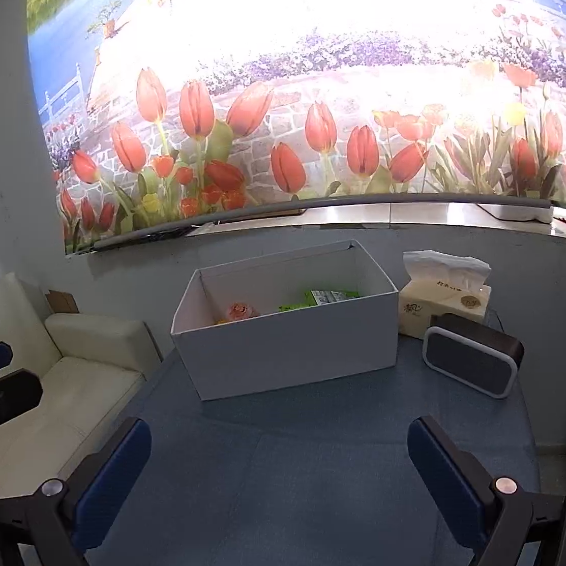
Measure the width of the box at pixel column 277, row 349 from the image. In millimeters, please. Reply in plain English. The box at pixel column 277, row 349 is approximately 280 millimeters in width.
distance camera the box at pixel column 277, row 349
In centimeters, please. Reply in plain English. The box at pixel column 277, row 349 has a depth from the camera of 39.1 centimeters.
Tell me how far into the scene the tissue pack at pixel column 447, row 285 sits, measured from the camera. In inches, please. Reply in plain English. The depth of the tissue pack at pixel column 447, row 285 is 16.1 inches.
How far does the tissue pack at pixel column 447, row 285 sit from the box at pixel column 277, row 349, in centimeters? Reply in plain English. The vector from the box at pixel column 277, row 349 to the tissue pack at pixel column 447, row 285 has a length of 26.8 centimeters.
